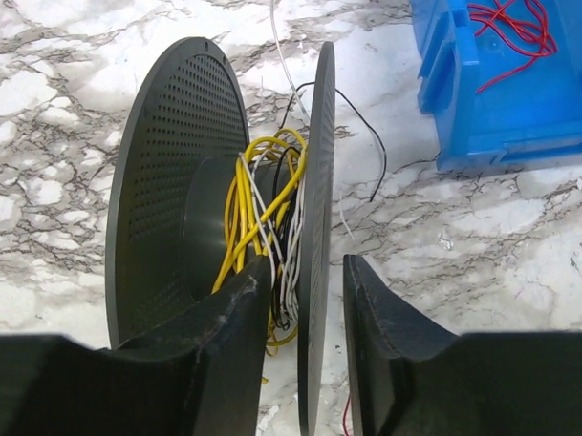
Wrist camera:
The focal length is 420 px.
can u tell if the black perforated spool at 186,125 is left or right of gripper left
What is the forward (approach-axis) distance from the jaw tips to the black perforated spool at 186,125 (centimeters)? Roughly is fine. approx. 7 cm
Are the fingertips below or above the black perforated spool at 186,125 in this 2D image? below
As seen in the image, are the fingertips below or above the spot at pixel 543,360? above
